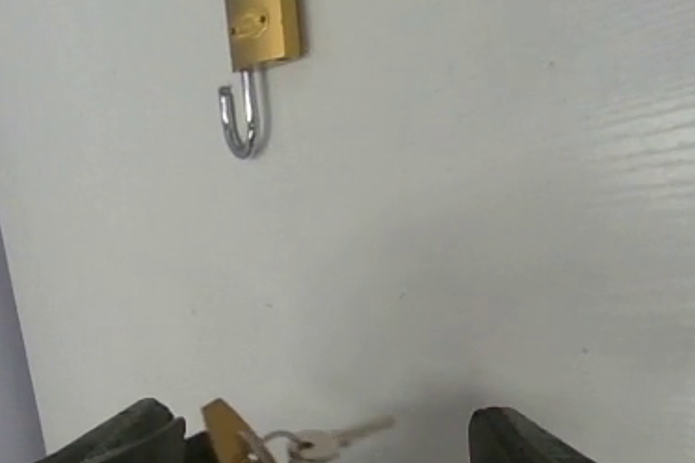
Operator: Is the padlock at <262, 0> on the gripper's right or left side?
Robot: left
Operator: Tell me the along-axis distance from the gripper's tips to the silver key at <316, 447>. (Unit: inches) Just the number.
Robot: 1.9
